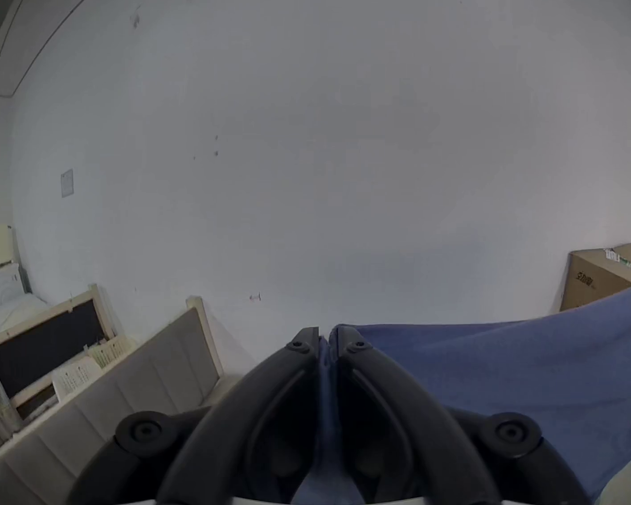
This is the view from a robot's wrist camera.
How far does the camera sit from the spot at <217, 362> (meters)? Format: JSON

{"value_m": 1.070}

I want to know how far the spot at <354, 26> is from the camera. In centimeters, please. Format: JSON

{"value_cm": 61.3}

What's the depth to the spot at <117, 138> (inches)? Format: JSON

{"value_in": 36.3}

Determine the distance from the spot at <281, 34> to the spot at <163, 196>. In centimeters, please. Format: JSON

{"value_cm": 79.2}

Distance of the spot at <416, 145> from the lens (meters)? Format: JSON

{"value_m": 0.697}

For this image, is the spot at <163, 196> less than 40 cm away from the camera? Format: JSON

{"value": false}

